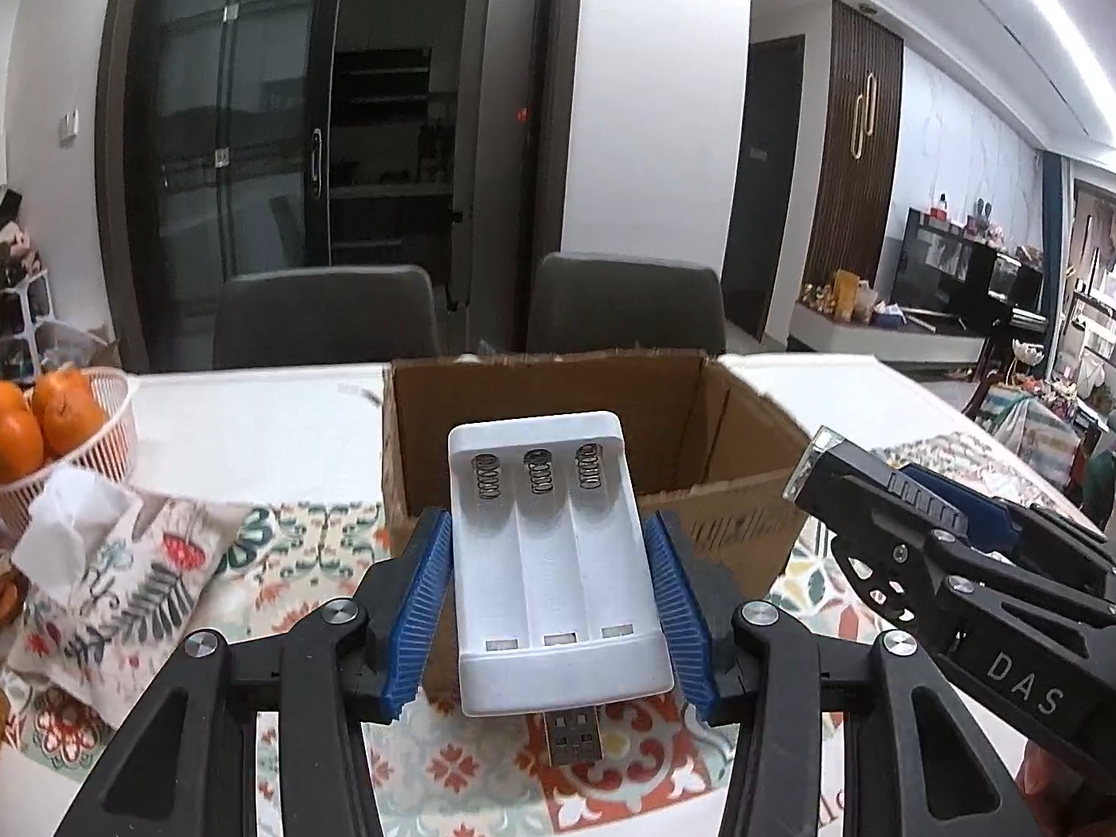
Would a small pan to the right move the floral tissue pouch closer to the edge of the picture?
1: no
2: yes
2: yes
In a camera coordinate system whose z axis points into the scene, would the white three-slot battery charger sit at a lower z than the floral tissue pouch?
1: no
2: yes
2: yes
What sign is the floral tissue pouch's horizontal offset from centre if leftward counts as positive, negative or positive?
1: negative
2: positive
2: positive
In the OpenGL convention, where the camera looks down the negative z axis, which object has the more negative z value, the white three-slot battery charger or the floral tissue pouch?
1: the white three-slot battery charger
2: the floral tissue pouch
2: the floral tissue pouch
